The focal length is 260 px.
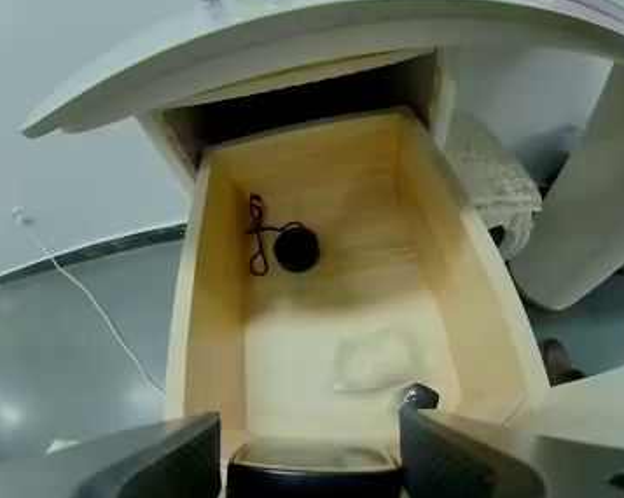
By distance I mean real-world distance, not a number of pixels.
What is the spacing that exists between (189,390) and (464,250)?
0.678 ft

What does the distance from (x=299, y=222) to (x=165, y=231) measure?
893 mm

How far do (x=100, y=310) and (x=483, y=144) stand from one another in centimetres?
142.4

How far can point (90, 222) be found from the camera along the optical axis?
0.937 metres

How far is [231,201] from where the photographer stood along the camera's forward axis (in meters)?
0.283

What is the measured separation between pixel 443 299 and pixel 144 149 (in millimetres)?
882

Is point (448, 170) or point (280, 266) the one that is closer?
point (448, 170)

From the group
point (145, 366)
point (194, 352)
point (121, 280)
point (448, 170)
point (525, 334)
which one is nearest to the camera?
point (525, 334)

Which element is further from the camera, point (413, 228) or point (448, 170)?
point (413, 228)

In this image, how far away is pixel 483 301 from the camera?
153 millimetres

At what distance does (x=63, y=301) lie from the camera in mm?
992

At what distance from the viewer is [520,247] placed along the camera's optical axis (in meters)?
0.527

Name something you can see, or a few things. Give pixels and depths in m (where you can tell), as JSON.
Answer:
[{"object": "cord", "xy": [294, 250]}, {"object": "black makeup compact", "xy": [313, 484]}, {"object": "open wooden drawer", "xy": [214, 313], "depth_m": 0.197}]

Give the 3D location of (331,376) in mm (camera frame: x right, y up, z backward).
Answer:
(18, -114, -217)

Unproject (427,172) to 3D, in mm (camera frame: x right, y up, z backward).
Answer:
(99, 68, -218)

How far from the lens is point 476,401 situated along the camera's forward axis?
6.42 inches

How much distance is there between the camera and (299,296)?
0.874 ft

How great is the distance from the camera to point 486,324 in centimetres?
15.0
